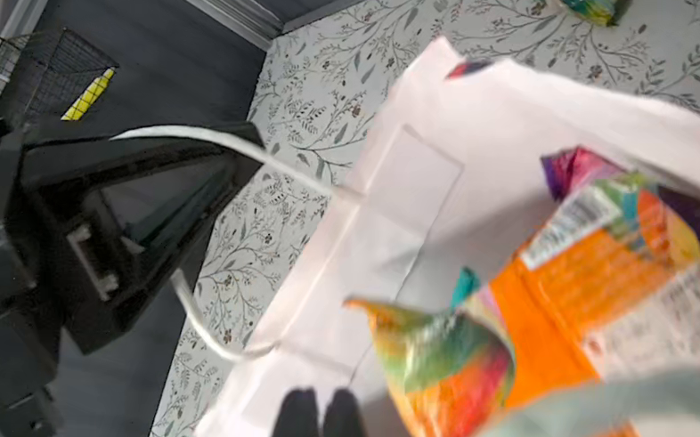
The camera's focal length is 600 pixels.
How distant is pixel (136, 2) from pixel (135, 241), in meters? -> around 0.785 meters
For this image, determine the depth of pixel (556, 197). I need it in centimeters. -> around 22.0 centimeters
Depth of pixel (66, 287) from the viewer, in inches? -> around 7.7 inches
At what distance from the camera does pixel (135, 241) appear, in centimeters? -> around 21.6 centimeters
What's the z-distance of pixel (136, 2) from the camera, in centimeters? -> around 88.3 centimeters
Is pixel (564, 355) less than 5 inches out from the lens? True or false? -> false
